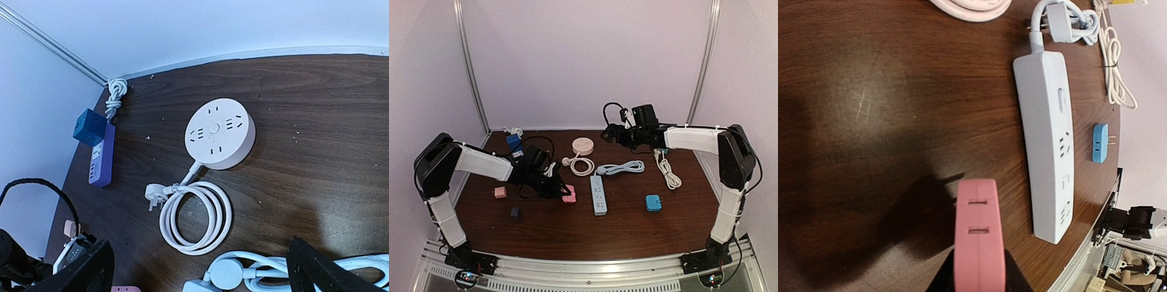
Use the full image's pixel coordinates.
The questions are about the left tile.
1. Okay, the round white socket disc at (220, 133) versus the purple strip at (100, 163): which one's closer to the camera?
the round white socket disc
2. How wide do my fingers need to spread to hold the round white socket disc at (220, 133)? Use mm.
96 millimeters
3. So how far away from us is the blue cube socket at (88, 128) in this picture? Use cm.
41.3 centimeters
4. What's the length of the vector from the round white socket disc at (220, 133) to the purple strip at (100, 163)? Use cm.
28.8 centimeters
